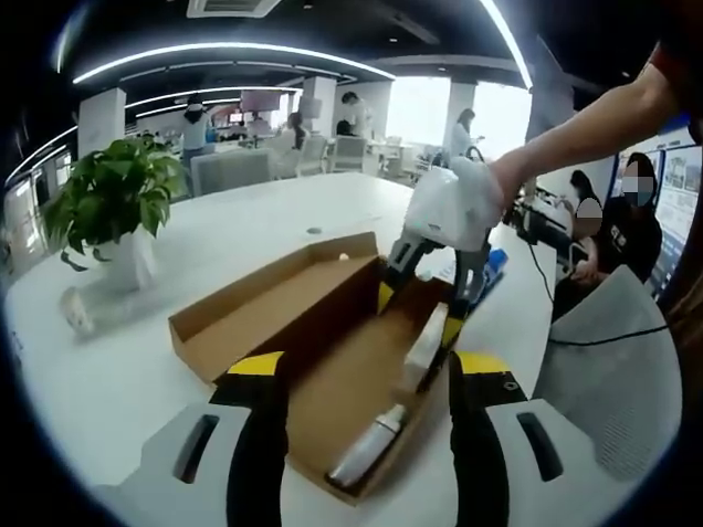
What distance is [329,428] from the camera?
8.29 inches

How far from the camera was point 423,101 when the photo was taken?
4.079m

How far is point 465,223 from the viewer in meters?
0.160

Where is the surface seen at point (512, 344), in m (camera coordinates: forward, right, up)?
(0.317, 0.274, -0.143)

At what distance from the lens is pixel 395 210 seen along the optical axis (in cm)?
80.8

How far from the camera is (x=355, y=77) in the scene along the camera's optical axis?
4.834 metres

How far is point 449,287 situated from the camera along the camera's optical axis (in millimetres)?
311

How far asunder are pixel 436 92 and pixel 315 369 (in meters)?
5.503

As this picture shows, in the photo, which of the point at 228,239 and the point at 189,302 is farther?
the point at 228,239

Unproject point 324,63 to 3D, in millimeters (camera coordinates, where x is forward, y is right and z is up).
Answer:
(3977, -708, 4651)

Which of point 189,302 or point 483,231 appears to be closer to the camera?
point 483,231

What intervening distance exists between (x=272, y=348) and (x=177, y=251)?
0.455 meters

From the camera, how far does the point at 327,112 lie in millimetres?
5336

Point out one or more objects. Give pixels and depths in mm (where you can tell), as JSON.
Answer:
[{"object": "grey mesh chair", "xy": [612, 357]}, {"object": "potted plant", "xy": [115, 202]}, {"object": "small white printed carton", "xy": [426, 345], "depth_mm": 241}, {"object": "white table", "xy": [121, 385]}, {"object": "open cardboard shoe box", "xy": [331, 379], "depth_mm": 267}, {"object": "white tube", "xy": [368, 444], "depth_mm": 176}]

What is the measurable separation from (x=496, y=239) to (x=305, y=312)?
27.68 inches

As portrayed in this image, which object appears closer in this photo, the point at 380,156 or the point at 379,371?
the point at 379,371

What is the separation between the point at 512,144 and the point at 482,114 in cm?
84.2

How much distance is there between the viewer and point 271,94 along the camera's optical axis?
2.578 m
